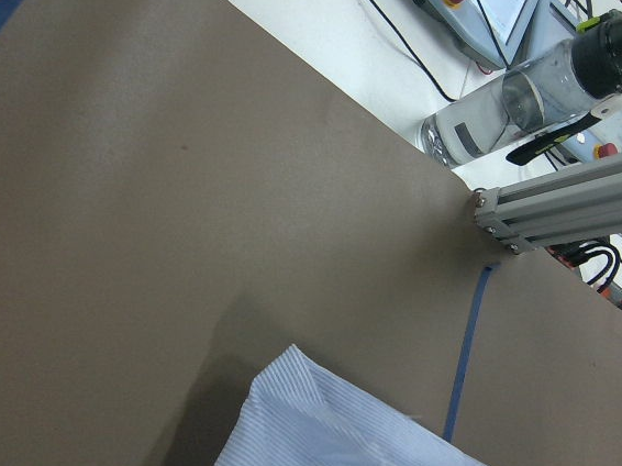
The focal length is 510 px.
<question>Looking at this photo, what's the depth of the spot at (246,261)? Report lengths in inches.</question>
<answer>about 13.1 in</answer>
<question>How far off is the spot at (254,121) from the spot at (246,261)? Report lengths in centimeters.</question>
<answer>about 9.9 cm</answer>
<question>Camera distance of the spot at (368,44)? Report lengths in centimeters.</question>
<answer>about 58.0 cm</answer>
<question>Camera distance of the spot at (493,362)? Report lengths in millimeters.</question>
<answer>about 443 mm</answer>
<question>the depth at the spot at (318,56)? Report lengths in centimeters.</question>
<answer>about 53.6 cm</answer>
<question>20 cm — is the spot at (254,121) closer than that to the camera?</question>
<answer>no</answer>
